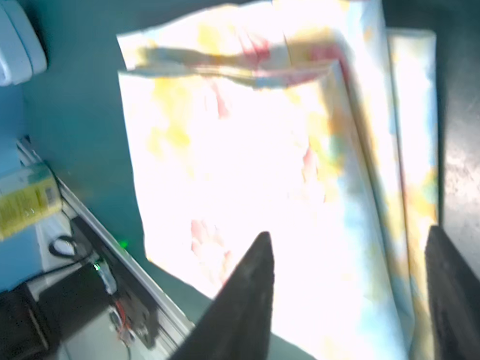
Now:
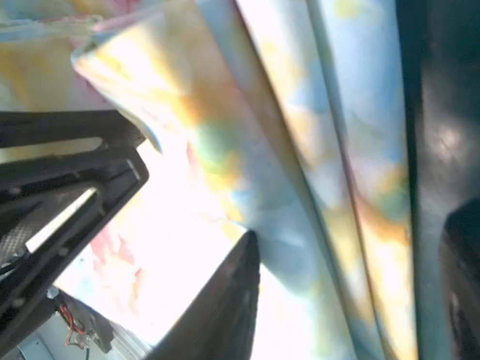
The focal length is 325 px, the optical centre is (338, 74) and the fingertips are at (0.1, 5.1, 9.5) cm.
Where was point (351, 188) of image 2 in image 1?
[403, 182]
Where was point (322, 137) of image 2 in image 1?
[392, 149]
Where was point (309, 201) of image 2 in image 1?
[372, 191]
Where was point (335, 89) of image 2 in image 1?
[399, 122]
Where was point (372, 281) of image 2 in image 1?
[410, 248]
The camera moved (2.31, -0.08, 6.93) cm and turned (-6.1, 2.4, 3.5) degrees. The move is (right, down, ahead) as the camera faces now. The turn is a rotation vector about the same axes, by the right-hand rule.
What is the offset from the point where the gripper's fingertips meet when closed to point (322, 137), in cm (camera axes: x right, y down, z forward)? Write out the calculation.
In image 1: (392, 149)
Lens distortion: small
With the camera's turn undone = (392, 149) rotated by (6.1, -2.4, -3.5) degrees = (381, 110)
Shift in x = 381 - 322 = 59 px
Pixels from centre = 381 - 338 = 43 px
Depth = (focal length * move right - pixels from centre * move ahead) / shift = (325 * 2.31 - 43 * 6.93) / 59 = (750.75 - 297.99) / 59 = 452.76 / 59 = 7.7 cm
Right of the camera = (x - centre x) * depth / focal length = (322 - 338) * 7.7 / 325 = -0.4 cm
Down from the camera = (y - centre y) * depth / focal length = (137 - 74) * 7.7 / 325 = 1.5 cm
From the fingertips = (right, down, depth) - fingertips = (-0.4, 1.5, 7.7) - (0.1, 5.1, 9.5) = (-0.5, -3.6, -1.8) cm
Between the fingers? no
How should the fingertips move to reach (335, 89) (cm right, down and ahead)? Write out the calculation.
In image 1: (399, 122)
Lens distortion: small
With the camera's turn undone = (399, 122) rotated by (6.1, -2.4, -3.5) degrees = (386, 84)
Shift in x = 386 - 335 = 51 px
Pixels from centre = 386 - 338 = 48 px
Depth = (focal length * move right - pixels from centre * move ahead) / shift = (325 * 2.31 - 48 * 6.93) / 51 = (750.75 - 332.64) / 51 = 418.11 / 51 = 8.2 cm
Right of the camera = (x - centre x) * depth / focal length = (335 - 338) * 8.2 / 325 = -0.1 cm
Down from the camera = (y - centre y) * depth / focal length = (89 - 74) * 8.2 / 325 = 0.4 cm
From the fingertips = (right, down, depth) - fingertips = (-0.1, 0.4, 8.2) - (0.1, 5.1, 9.5) = (-0.2, -4.7, -1.3) cm
Between the fingers? no
